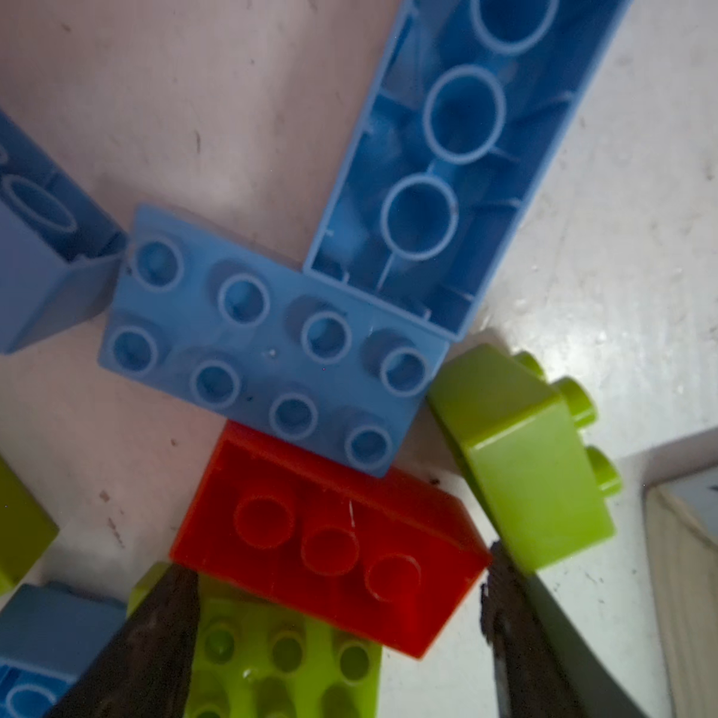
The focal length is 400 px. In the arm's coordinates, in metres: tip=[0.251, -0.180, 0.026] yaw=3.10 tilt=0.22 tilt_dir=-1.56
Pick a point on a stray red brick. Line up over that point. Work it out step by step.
Stray red brick: at (327, 534)
Where the gripper would land: (306, 585)
Offset right in the image: about 0.004 m
Offset up in the image: about 0.014 m
Image right, in the arm's axes = (cos(yaw), sin(yaw)) = (cos(3.10), sin(3.10)) = (-0.999, 0.042)
Image up, in the arm's axes = (-sin(yaw), cos(yaw)) = (-0.042, -0.999)
Move = offset right * image right + offset up * image up = 0.004 * (-0.999, 0.042) + 0.014 * (-0.042, -0.999) = (-0.005, -0.014) m
Goal = tip + move = (0.251, -0.180) + (-0.005, -0.014) = (0.246, -0.194) m
Distance to move = sqrt((-0.005)^2 + (-0.014)^2) = 0.015 m
Lined up before moving (within 0.02 m)? 0.015 < 0.02, so yes
